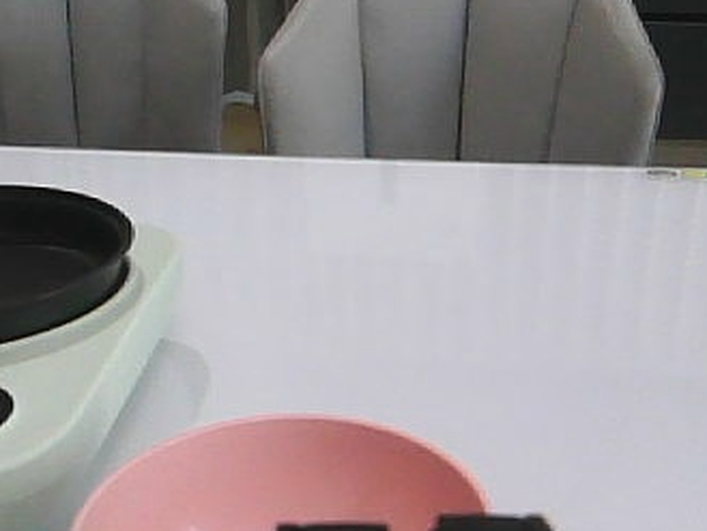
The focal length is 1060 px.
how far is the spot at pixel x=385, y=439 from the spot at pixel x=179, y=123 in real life 144.2cm
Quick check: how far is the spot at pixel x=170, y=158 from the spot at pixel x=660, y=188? 40.6cm
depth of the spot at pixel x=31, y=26 175.0cm
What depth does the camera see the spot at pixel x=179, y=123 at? 175.9cm
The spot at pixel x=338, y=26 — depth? 131.0cm
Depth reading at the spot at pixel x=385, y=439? 37.9cm
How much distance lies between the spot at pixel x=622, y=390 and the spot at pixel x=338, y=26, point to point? 86.6cm
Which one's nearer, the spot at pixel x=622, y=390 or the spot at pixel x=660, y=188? the spot at pixel x=622, y=390
